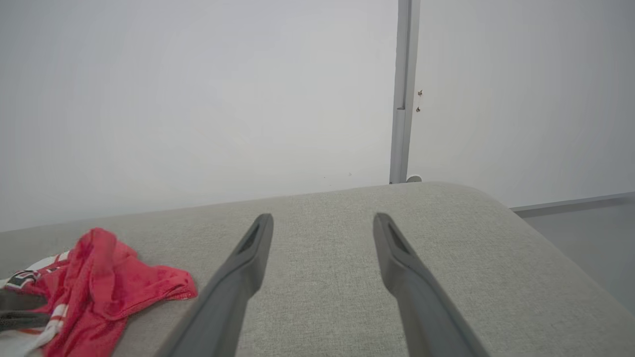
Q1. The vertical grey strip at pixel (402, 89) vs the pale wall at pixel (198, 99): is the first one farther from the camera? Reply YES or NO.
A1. YES

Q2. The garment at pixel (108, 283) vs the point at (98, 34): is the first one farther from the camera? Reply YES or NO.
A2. NO

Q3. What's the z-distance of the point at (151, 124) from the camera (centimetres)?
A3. 52.1

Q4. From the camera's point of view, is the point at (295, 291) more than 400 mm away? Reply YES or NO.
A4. NO

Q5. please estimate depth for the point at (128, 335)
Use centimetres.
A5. 22.9

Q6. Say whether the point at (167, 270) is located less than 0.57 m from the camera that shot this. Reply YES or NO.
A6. YES

